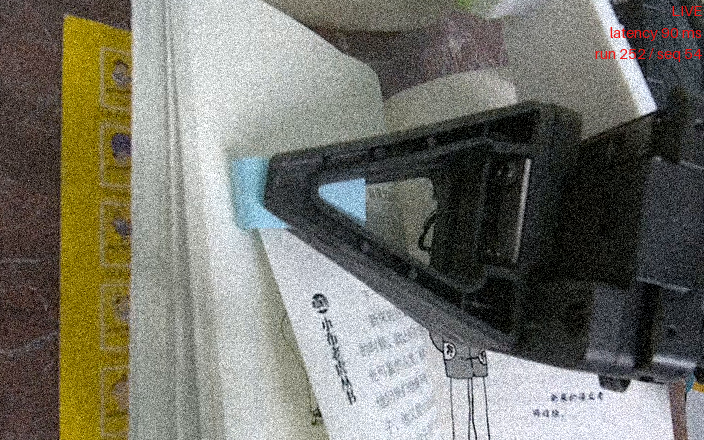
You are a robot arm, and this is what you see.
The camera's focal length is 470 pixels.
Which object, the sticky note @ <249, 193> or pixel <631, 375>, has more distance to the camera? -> The sticky note @ <249, 193>
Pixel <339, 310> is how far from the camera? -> 14.8 cm
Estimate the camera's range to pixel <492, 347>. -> 13.2 cm
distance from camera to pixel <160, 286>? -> 13.1 cm
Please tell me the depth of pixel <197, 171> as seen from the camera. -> 13.3 cm
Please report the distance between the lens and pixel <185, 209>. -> 13.2 cm
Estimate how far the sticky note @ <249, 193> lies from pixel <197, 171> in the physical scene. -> 1.5 cm
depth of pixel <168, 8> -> 14.6 cm
